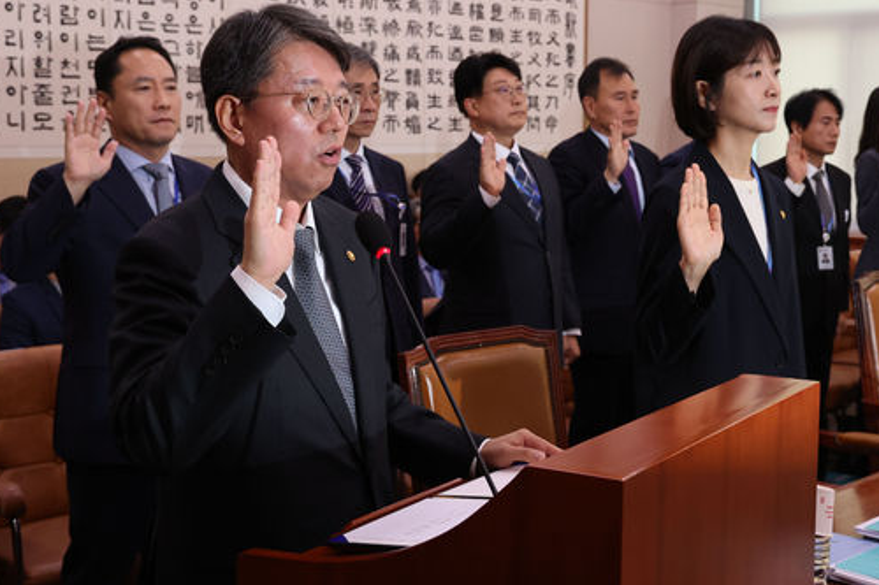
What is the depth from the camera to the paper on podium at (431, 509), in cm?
122.8
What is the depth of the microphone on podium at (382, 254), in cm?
153.9
